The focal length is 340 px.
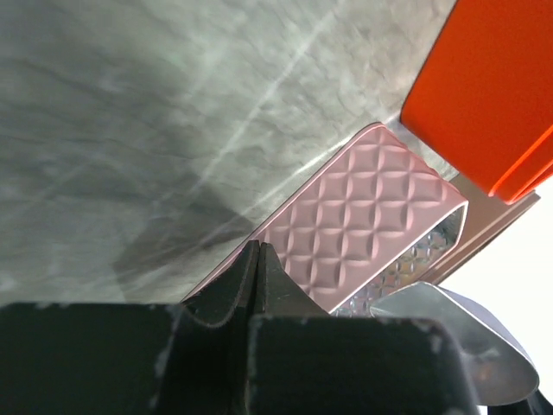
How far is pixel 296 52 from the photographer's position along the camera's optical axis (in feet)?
0.31

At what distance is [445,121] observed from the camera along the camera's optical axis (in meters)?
0.14

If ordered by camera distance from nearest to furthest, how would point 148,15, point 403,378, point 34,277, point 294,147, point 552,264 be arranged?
point 403,378 < point 148,15 < point 34,277 < point 294,147 < point 552,264

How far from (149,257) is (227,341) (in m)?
0.09

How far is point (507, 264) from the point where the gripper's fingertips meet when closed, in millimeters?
832

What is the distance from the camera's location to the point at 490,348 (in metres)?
0.26

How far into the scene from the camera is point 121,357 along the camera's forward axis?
1.20 inches

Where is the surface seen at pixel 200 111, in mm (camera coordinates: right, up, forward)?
(-20, 26, 91)

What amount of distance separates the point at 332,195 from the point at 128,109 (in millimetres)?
93

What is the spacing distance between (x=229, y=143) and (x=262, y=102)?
0.02m

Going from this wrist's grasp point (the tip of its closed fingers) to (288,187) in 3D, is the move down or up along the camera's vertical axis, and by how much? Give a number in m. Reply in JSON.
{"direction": "up", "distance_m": 0.027}

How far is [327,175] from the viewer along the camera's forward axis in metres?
0.15

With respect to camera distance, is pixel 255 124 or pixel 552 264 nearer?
pixel 255 124

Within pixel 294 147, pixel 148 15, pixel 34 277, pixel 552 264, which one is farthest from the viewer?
pixel 552 264

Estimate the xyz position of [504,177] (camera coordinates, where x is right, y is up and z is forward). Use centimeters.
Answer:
(8.8, 1.2, 12.8)

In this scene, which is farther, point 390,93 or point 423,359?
point 390,93

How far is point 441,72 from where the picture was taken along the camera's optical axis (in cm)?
13.2

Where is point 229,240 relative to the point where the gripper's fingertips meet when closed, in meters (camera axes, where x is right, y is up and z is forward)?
(-0.015, 0.004, 0.004)

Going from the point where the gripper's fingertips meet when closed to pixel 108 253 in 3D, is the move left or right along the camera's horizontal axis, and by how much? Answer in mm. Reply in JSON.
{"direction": "left", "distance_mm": 50}

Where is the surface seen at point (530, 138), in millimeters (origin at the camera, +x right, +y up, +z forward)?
(88, 24, 115)

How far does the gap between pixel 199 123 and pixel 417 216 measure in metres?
0.09

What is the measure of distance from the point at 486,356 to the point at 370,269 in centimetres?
21.4

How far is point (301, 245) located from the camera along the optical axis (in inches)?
5.86

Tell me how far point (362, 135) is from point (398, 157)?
19 mm

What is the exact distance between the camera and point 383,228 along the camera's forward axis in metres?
0.14

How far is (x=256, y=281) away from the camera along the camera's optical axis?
10.0cm

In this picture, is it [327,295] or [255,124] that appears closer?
[255,124]
